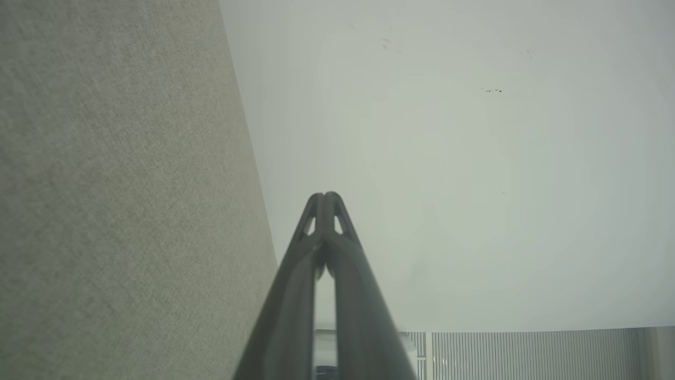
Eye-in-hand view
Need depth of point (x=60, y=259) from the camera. The camera sees point (x=60, y=259) at a depth of 5in.
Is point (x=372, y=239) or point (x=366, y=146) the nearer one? Of the two, point (x=372, y=239) and point (x=366, y=146), the one nearest the camera is point (x=366, y=146).
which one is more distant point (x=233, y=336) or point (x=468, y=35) Ranking point (x=233, y=336) and point (x=468, y=35) by depth, the farther comes out as point (x=468, y=35).
